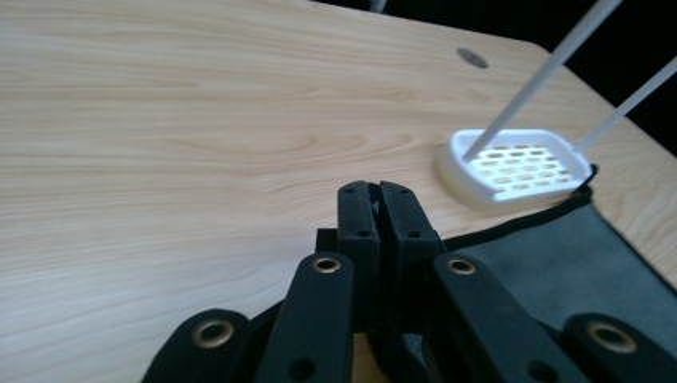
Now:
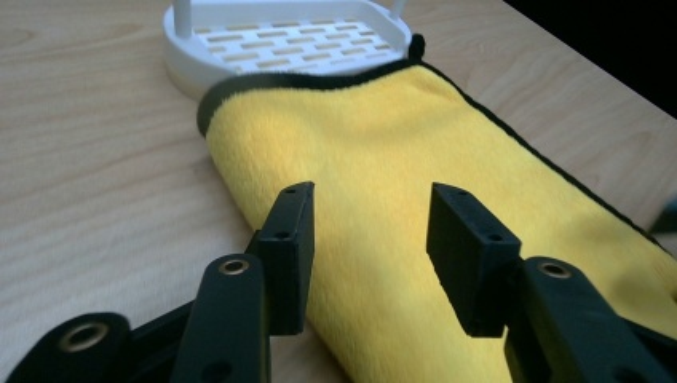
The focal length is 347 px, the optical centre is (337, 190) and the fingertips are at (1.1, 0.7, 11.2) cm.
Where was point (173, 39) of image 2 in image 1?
[460, 161]
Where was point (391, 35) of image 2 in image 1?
[572, 166]
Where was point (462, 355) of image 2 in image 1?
out of view
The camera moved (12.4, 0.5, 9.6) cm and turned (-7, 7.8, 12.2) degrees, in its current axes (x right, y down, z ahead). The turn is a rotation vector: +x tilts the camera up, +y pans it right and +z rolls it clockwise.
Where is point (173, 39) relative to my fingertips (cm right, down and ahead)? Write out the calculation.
In image 1: (460, 161)
Lens distortion: small
Corrected for the turn = (460, 161) rotated by (7, -7.8, -12.2) degrees = (398, 100)
Parallax in x = 398 - 173 = 225 px
Pixels from centre = 398 - 337 = 61 px
Depth = (focal length * move right - pixels from centre * move ahead) / parallax = (347 * 12.4 - 61 * 9.6) / 225 = (4302.8 - 585.6) / 225 = 3717.2 / 225 = 16.5 cm
Right of the camera ≈ -7.9 cm
Down from the camera ≈ -7.3 cm
Offset = (right, down, depth) - fingertips = (-7.9, -7.3, 16.5) - (1.1, 0.7, 11.2) = (-9.0, -8.0, 5.3) cm
Between the fingers? no
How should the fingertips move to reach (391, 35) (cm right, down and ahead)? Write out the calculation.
In image 1: (572, 166)
Lens distortion: small
Corrected for the turn = (572, 166) rotated by (7, -7.8, -12.2) degrees = (499, 84)
Parallax in x = 499 - 391 = 108 px
Pixels from centre = 499 - 337 = 162 px
Depth = (focal length * move right - pixels from centre * move ahead) / parallax = (347 * 12.4 - 162 * 9.6) / 108 = (4302.8 - 1555.2) / 108 = 2747.6 / 108 = 25.4 cm
Right of the camera = (x - centre x) * depth / focal length = (391 - 337) * 25.4 / 347 = 4.0 cm
Down from the camera = (y - centre y) * depth / focal length = (35 - 190) * 25.4 / 347 = -11.3 cm
Offset = (right, down, depth) - fingertips = (4.0, -11.3, 25.4) - (1.1, 0.7, 11.2) = (2.9, -12.0, 14.2) cm
Between the fingers? no
